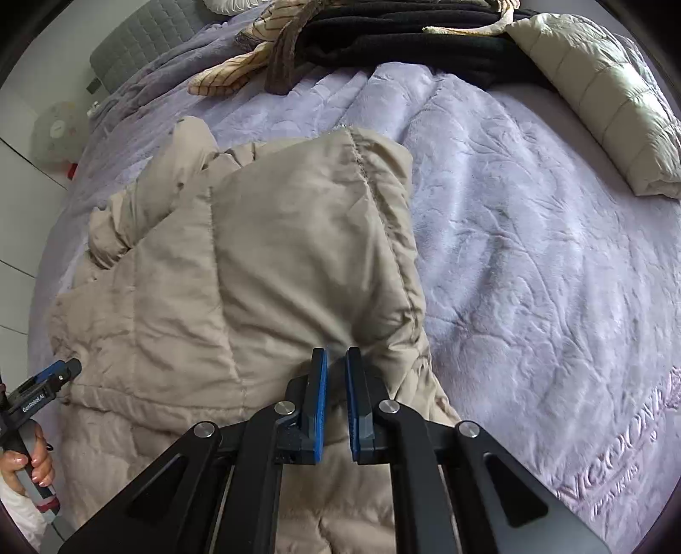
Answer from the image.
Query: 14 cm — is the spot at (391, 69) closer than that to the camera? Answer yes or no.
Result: no
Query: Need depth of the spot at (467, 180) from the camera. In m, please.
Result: 0.16 m
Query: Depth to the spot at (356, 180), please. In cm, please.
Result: 12 cm
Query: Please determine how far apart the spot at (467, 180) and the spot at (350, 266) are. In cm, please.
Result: 12 cm
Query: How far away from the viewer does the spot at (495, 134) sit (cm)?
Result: 17 cm
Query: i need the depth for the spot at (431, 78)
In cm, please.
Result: 21 cm
